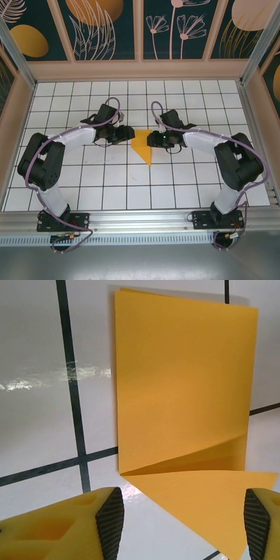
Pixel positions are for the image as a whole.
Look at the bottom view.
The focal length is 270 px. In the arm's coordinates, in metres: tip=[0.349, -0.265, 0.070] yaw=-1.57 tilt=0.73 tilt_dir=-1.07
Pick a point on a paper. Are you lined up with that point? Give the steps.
Paper: pixel (181, 385)
Spot straight below the gripper: (111, 454)
Gap right in the picture ~ 0.043 m
Gap up in the picture ~ 0.034 m
Picture right, in the arm's axes = (cos(yaw), sin(yaw)) = (cos(-1.57), sin(-1.57)) = (0.001, -1.000)
Picture up, in the arm's axes = (-sin(yaw), cos(yaw)) = (1.000, 0.001)
Move = gap right * picture right + gap up * picture up = 0.043 * (0.001, -1.000) + 0.034 * (1.000, 0.001) = (0.034, -0.043) m
Target = tip + move = (0.349, -0.265) + (0.034, -0.043) = (0.383, -0.308) m
Length of the move = sqrt(0.034**2 + (-0.043)**2) = 0.055 m
Lined up (within 0.02 m)? 0.055 >= 0.02, so no
